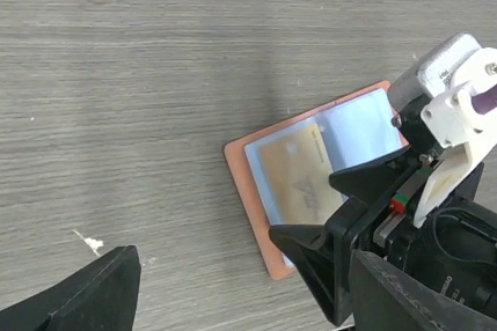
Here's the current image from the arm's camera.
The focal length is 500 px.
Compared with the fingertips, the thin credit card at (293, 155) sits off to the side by 3 cm to the right.
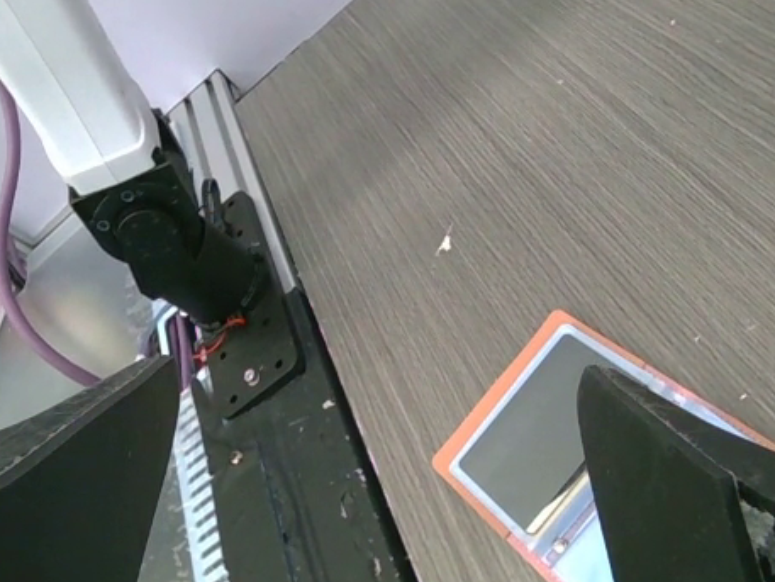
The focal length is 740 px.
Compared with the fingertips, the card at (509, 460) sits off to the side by 6 cm to the right.
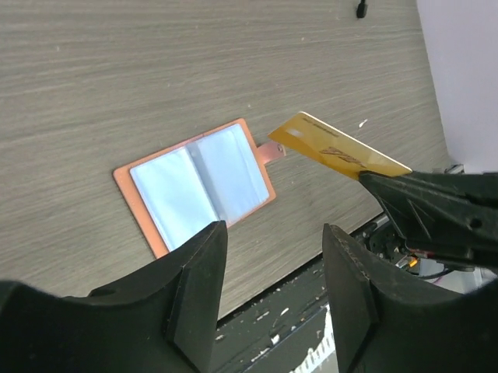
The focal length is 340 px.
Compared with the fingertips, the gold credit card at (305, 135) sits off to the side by 2 cm to the right.
